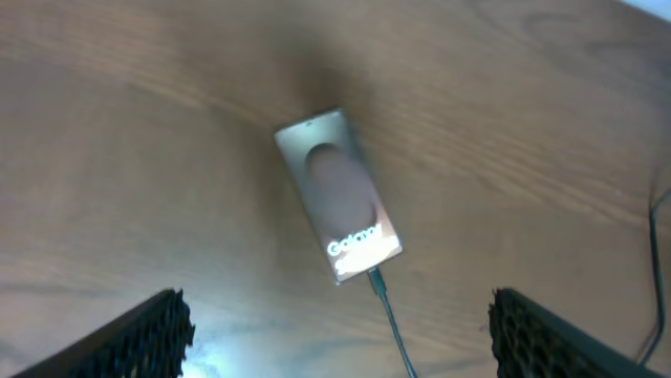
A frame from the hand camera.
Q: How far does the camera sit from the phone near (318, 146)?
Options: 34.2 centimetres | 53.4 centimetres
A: 34.2 centimetres
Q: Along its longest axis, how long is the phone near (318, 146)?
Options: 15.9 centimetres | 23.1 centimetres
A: 15.9 centimetres
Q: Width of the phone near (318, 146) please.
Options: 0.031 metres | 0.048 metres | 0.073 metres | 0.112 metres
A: 0.073 metres
